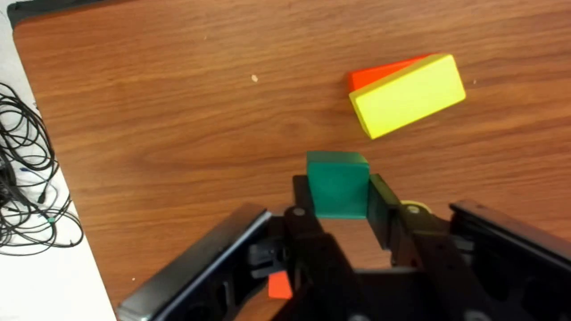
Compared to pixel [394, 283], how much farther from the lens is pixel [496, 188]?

around 180 mm

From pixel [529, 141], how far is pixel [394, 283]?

around 235 mm

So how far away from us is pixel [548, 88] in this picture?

around 242 mm

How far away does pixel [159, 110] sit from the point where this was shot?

around 271 mm

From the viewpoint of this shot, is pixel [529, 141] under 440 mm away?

yes

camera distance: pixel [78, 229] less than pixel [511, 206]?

no

